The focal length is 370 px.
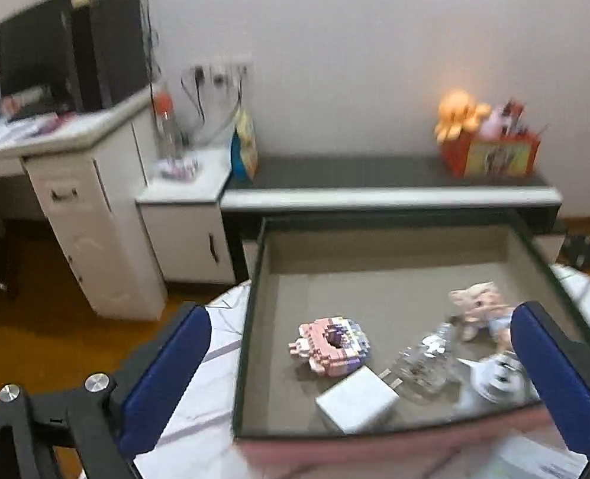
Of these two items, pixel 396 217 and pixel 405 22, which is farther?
pixel 405 22

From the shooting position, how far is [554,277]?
0.265 m

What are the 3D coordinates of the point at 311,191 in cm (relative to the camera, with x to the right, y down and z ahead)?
(5.1, -14.9, 114.0)

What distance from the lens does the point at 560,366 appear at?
2.72 inches

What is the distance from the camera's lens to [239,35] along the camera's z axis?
1.117 m

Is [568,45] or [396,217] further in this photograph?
[568,45]

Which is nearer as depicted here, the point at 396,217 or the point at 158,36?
the point at 396,217

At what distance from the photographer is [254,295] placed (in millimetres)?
305

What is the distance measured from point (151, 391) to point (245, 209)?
40.79 inches

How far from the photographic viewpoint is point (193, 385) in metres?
0.280

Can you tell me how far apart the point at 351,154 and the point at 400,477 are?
1.253 metres

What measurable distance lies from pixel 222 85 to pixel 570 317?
4.145ft

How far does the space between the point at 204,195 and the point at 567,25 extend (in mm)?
1477

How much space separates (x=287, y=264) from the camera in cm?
38.4

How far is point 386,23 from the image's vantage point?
1047mm

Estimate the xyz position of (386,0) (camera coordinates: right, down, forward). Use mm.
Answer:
(279, -794, 999)

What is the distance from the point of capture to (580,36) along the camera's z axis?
93.2cm

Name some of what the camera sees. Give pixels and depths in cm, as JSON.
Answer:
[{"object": "dark-rimmed box", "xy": [384, 245], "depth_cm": 37.4}, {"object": "doll", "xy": [476, 304], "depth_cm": 28.1}, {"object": "round white table", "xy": [200, 473], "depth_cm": 21.7}, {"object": "white block", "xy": [357, 405], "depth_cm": 23.2}]
